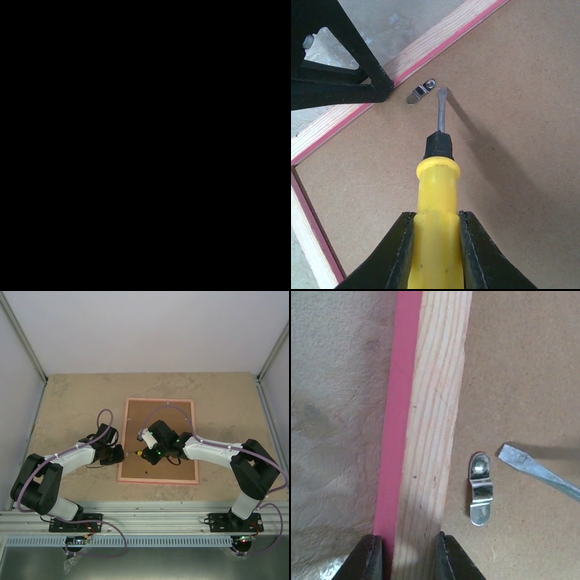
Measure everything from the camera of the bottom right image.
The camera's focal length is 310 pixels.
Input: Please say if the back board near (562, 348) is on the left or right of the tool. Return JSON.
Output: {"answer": "right"}
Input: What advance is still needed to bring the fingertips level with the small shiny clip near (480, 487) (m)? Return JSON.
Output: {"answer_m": 0.014}
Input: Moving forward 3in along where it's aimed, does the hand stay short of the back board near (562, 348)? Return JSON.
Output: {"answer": false}
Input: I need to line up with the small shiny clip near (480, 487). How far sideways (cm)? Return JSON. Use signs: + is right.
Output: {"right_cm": 2.4}
